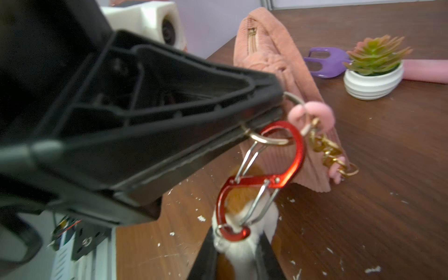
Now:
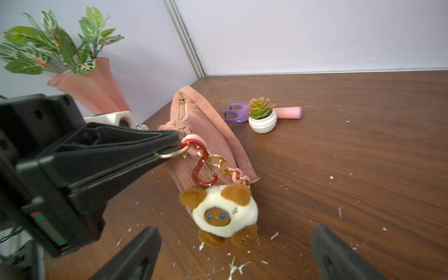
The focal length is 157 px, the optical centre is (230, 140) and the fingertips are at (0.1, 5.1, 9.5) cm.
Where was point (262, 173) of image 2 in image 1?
[358, 163]
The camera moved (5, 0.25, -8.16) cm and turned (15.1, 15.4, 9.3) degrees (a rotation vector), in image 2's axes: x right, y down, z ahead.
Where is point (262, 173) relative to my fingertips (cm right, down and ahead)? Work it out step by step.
Match in image 1: (358, 163)
Lens distortion: small
Without the rotation = (358, 163) rotated by (-15.1, -15.4, -9.3) degrees = (309, 184)
Disparity in x = 309 − 262 = 47 px
Pixels from centre = 309 − 230 = 79 px
Depth = (focal length × move right − pixels from centre × move ahead) / disparity = (157 × 5 − 79 × (-8.16)) / 47 = (785 − (-644.64)) / 47 = 1429.64 / 47 = 30.4 cm
Right of the camera ≈ 6.2 cm
Down from the camera ≈ 5.8 cm
From the fingertips = (right, down, depth) − fingertips = (6.2, 5.8, 30.4) − (0.1, 5.1, 9.5) = (6.1, 0.7, 20.9) cm
Would closing now pinch that exact spot? no
